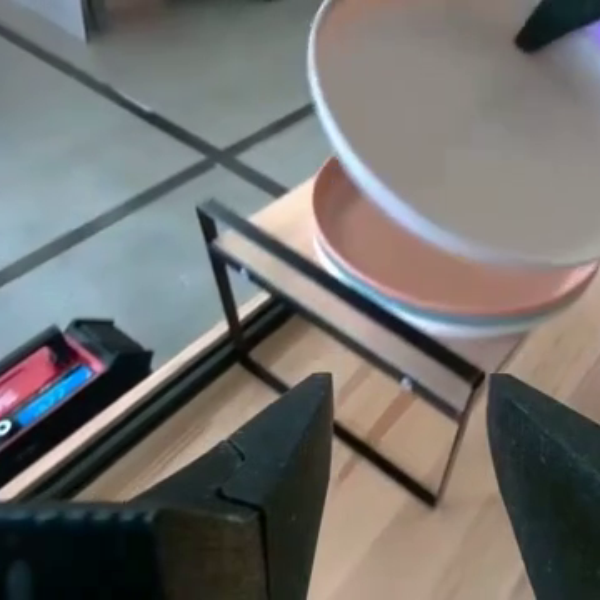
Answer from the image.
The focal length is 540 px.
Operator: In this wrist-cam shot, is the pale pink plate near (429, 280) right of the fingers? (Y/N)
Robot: Y
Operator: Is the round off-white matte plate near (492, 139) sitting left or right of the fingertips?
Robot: right
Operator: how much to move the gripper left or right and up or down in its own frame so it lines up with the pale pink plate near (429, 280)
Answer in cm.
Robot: right: 2.5 cm / down: 4.1 cm
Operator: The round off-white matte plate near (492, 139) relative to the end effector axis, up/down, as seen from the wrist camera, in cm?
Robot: up: 4.1 cm
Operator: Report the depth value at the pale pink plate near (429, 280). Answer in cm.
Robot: around 32.1 cm
